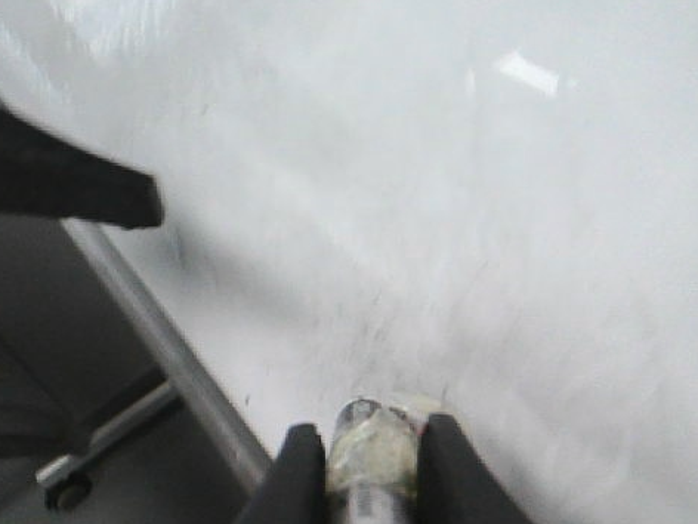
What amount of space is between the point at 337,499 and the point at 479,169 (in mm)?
144

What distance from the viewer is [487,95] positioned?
0.214m

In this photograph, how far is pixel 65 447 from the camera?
183 mm

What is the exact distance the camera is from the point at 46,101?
439 millimetres

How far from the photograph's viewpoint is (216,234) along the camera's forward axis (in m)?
0.316

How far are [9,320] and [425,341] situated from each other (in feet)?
3.127

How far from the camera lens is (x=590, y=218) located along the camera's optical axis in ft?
0.630

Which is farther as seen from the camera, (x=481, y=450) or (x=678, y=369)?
(x=481, y=450)

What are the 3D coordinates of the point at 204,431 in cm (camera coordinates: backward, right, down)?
(-31.8, -6.3, 7.4)

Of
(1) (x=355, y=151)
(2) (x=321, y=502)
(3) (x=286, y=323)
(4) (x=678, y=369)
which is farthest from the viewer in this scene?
(3) (x=286, y=323)

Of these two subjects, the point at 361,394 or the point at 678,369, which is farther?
the point at 361,394

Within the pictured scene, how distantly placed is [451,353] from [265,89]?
0.133 m

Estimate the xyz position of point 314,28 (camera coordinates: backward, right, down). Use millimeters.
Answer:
(-267, -13, -85)

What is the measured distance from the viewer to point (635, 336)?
184mm

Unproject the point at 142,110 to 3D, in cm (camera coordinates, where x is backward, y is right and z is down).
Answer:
(-36.1, -10.1, -7.4)

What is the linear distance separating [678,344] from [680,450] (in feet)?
0.086

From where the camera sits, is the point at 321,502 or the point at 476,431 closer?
the point at 321,502

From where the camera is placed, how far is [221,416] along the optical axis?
1.031ft

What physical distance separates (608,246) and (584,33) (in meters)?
0.057

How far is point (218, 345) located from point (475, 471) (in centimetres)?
23.9

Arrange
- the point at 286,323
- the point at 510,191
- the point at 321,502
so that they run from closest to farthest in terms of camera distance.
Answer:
the point at 321,502 < the point at 510,191 < the point at 286,323

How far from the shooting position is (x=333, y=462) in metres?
0.098

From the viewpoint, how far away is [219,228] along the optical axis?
31.4 centimetres
